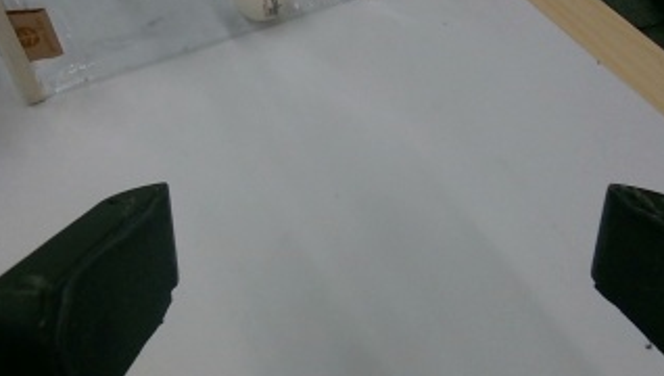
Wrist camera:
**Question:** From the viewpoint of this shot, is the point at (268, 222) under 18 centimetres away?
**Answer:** nope

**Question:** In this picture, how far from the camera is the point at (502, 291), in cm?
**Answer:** 23.5 centimetres

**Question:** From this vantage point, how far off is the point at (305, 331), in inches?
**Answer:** 8.6 inches

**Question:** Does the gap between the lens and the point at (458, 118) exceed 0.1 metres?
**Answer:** yep

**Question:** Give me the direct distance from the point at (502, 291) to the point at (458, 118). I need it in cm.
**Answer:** 11.4 centimetres

